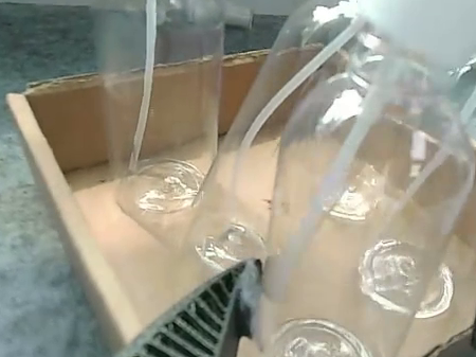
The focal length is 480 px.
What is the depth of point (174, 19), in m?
0.147
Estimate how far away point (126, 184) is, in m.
0.188
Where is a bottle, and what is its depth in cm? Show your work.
Position in the image: (159, 10)
Endpoints: (104, 83), (219, 83)
Size in pixels = 219 - 104 = 115 px
True size ≈ 3.8 cm
Distance = focal length · true size / size in pixels = 480 · 3.8 / 115 = 15.9 cm
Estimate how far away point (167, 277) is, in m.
0.170
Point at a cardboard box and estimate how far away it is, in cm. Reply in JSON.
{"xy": [131, 277], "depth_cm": 16.8}
